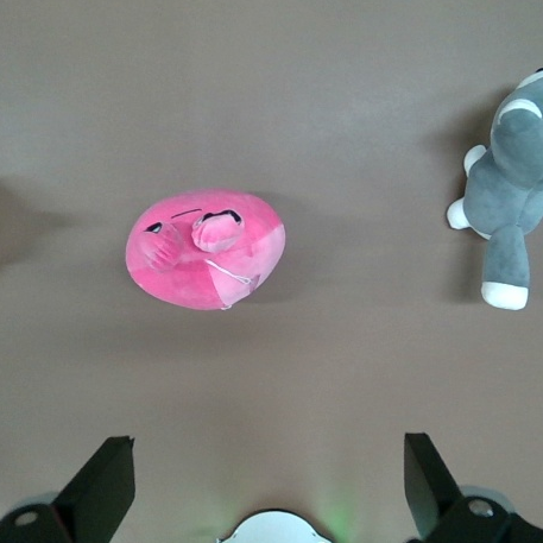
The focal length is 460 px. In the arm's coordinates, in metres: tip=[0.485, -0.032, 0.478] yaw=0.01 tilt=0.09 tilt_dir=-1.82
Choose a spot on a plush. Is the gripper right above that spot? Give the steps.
Plush: pixel (203, 248)
Going straight down, the gripper lands at: (296, 248)
Offset right in the image: about -0.087 m
Offset up in the image: about 0.028 m
Image right, in the arm's axes = (cos(yaw), sin(yaw)) = (cos(0.01), sin(0.01)) = (1.000, 0.010)
Image up, in the arm's axes = (-sin(yaw), cos(yaw)) = (-0.010, 1.000)
Move = offset right * image right + offset up * image up = -0.087 * (1.000, 0.010) + 0.028 * (-0.010, 1.000) = (-0.087, 0.027) m
Target = tip + move = (0.485, -0.032) + (-0.087, 0.027) = (0.398, -0.005) m
Length of the move = sqrt((-0.087)^2 + 0.027^2) = 0.091 m
Lined up (within 0.02 m)? 0.091 >= 0.02, so no
